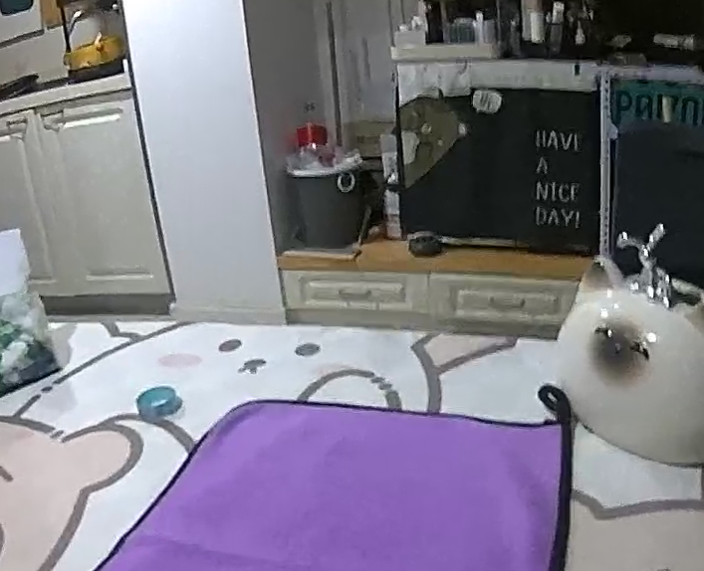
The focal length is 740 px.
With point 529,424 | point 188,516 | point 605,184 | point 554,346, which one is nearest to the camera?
point 188,516

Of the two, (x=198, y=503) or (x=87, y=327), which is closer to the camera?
(x=198, y=503)

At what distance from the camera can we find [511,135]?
2.134 meters

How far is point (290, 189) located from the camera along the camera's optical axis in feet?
8.058

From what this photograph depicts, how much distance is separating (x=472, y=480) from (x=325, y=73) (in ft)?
7.522

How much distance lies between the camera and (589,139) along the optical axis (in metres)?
2.040

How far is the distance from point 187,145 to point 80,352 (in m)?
1.691

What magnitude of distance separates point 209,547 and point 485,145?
1.878 metres

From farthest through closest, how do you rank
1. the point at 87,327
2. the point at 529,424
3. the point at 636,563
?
the point at 87,327 > the point at 529,424 > the point at 636,563

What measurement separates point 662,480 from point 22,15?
10.684ft

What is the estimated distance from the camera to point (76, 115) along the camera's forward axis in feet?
8.117

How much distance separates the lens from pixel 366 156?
2.527 meters

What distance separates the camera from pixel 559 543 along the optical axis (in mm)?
429

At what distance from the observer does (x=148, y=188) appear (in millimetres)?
2514

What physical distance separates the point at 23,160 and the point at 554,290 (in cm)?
196.9

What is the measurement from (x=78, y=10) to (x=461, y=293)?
5.939 feet

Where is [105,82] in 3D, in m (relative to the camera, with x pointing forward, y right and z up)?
(2.390, -0.838, 0.724)

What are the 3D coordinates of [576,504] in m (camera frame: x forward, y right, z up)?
(0.470, 0.152, -0.146)

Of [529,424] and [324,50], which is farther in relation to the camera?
[324,50]

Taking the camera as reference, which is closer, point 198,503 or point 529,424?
point 198,503

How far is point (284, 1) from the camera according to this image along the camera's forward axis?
2.355m

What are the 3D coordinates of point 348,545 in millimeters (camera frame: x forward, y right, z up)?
(451, -3, -165)

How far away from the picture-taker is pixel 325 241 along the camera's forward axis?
2445mm
